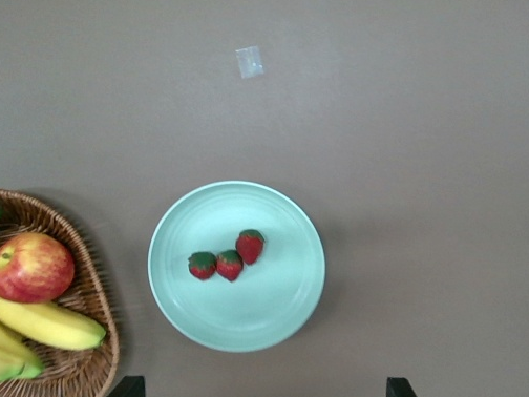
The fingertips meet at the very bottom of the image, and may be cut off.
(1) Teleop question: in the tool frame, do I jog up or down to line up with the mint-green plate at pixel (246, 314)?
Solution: down
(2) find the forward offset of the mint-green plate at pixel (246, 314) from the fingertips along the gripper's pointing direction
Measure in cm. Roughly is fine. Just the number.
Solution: 32
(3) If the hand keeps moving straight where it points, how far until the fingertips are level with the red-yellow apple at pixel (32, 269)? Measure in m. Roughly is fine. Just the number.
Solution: 0.24
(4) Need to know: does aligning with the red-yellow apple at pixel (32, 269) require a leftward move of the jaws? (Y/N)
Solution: Y.
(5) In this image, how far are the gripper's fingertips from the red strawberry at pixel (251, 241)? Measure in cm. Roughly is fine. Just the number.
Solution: 29
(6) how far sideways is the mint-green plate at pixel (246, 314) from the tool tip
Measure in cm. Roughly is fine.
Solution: 5 left
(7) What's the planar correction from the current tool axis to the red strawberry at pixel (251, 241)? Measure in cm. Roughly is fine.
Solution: 4 left, then 3 up
